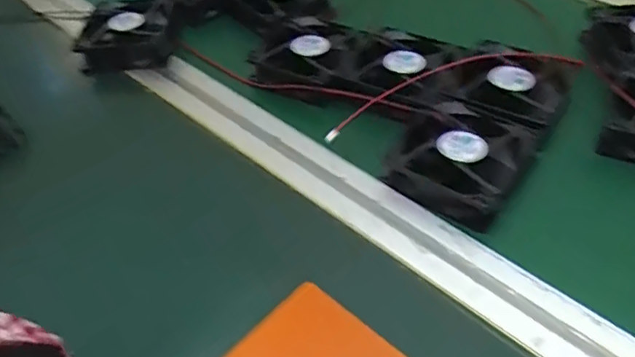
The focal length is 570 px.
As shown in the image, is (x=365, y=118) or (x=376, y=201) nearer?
(x=376, y=201)

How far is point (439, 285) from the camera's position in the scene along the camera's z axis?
0.32 m

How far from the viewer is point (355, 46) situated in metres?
0.48

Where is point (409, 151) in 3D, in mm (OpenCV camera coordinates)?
(62, -18, 384)

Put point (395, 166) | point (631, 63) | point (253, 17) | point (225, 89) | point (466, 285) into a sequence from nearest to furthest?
1. point (466, 285)
2. point (395, 166)
3. point (631, 63)
4. point (225, 89)
5. point (253, 17)

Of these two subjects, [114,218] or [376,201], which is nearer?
[376,201]

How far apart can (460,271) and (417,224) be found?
4.7cm

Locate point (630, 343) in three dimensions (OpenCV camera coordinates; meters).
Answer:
(0.163, 0.086, 0.298)

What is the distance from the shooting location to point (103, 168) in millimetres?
641

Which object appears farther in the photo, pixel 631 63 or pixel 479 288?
pixel 631 63

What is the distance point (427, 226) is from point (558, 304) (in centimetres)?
8.9

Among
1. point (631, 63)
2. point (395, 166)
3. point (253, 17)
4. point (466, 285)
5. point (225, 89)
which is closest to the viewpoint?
point (466, 285)

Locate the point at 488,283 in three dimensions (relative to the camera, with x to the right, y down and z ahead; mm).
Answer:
(98, 60, 327)

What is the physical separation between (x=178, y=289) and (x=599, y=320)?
66.4 centimetres

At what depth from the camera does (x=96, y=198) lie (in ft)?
2.21

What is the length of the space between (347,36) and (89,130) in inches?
12.04

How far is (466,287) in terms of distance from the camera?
32.6cm

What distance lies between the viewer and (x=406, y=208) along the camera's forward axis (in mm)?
379

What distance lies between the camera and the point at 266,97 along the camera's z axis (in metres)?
0.49

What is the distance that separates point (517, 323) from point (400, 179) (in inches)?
4.63

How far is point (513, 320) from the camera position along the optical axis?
315mm

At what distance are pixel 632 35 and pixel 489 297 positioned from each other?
0.26 meters

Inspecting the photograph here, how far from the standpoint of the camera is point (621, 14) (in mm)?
469
